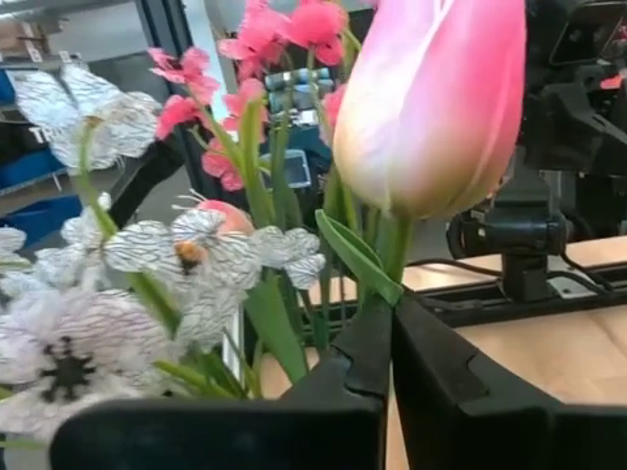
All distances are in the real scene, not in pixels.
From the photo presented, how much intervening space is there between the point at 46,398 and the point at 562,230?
0.50 metres

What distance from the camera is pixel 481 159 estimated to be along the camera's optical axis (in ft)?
0.29

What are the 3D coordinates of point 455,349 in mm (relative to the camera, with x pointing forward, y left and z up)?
(72, -25, -20)

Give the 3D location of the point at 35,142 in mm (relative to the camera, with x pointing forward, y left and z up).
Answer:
(557, 341, 114)

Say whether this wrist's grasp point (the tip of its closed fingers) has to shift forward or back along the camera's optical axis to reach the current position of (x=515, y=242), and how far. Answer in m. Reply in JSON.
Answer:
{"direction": "forward", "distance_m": 0.379}

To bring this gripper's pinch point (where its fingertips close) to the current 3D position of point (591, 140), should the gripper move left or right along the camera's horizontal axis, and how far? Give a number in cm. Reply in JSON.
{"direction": "right", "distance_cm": 15.2}

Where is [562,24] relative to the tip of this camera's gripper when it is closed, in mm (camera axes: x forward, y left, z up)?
(161, -145, 160)

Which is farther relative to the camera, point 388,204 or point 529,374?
point 529,374

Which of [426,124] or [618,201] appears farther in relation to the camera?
[618,201]

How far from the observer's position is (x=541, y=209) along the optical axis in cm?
46.9

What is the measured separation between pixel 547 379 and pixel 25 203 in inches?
156.46

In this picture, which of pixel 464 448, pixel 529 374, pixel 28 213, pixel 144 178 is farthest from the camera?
pixel 28 213

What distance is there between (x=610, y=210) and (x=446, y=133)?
219.7cm

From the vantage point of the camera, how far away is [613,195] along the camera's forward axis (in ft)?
5.87

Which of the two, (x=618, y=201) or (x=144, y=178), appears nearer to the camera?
(x=144, y=178)

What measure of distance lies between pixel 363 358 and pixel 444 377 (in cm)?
1.3

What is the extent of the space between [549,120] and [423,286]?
14.69 inches

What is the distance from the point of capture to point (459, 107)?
3.33 inches

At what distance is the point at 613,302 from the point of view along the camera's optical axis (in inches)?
19.42

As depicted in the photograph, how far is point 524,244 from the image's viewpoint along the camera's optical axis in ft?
1.59

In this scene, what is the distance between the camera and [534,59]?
0.29 metres

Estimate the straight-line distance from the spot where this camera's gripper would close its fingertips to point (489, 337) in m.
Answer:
0.44

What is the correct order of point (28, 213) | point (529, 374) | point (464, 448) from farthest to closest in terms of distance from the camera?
1. point (28, 213)
2. point (529, 374)
3. point (464, 448)

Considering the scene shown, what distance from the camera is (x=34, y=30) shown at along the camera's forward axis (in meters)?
3.32

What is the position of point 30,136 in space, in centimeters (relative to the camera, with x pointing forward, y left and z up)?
(54.9, 34.3, 12.0)

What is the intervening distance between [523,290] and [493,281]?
54mm

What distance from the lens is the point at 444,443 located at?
2.47 inches
